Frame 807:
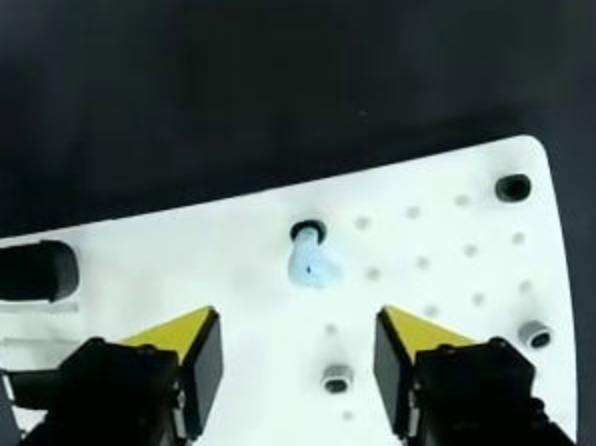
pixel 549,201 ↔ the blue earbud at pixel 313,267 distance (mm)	99
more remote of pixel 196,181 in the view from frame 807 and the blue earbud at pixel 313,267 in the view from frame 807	pixel 196,181 in the view from frame 807
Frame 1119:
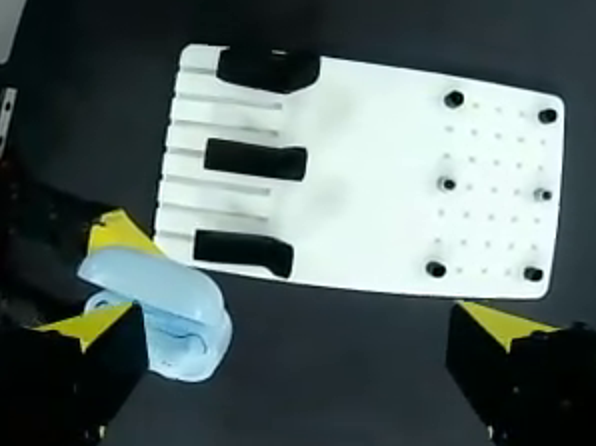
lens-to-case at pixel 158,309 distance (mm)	128
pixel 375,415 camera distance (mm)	304
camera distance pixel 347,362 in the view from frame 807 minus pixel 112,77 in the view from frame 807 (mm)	-28
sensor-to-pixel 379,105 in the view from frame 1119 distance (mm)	281
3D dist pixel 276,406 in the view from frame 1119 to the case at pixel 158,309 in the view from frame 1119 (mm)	213
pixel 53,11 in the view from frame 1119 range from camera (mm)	290
